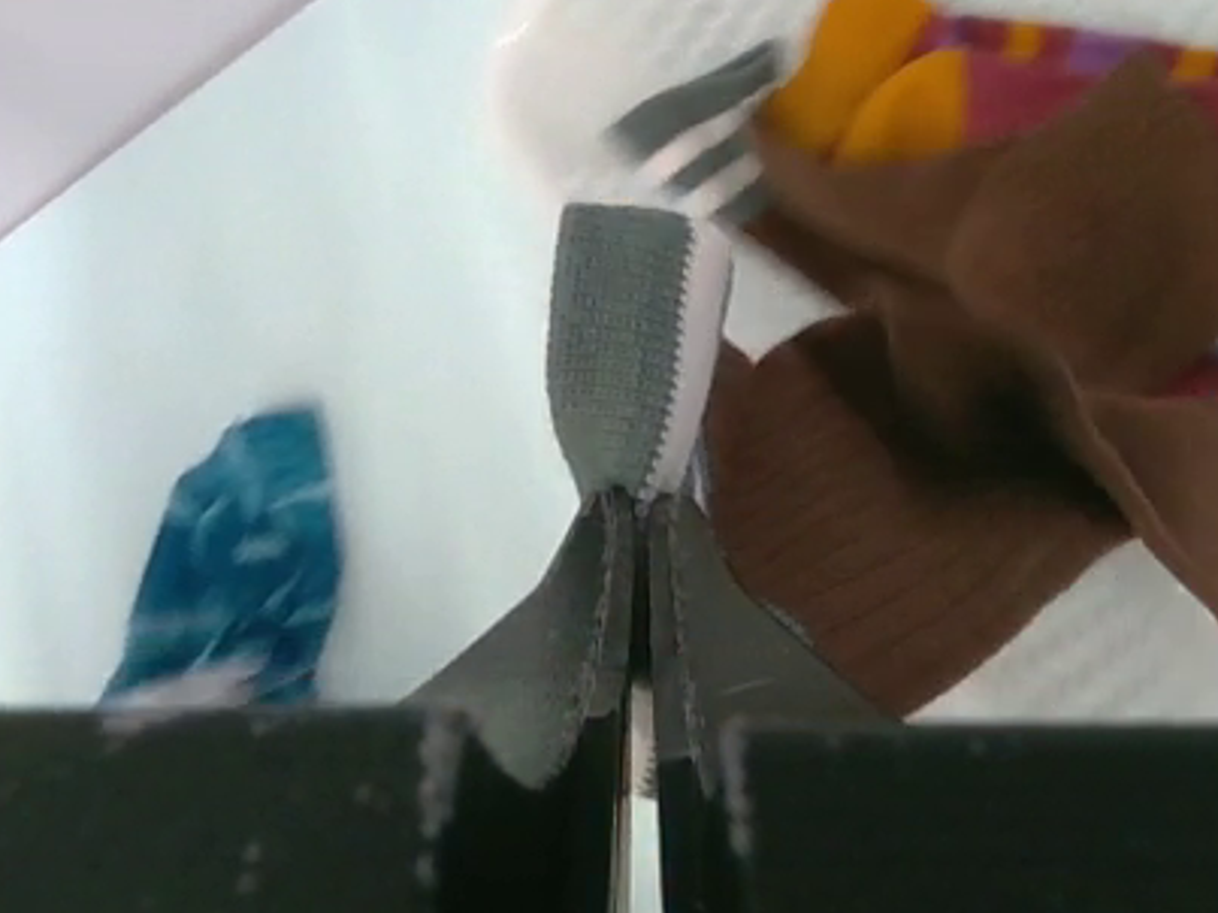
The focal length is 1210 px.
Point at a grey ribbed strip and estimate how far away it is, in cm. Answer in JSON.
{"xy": [636, 346], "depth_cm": 15.5}
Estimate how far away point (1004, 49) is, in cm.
37.8
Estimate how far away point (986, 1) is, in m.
0.393
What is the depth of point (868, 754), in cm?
3.9
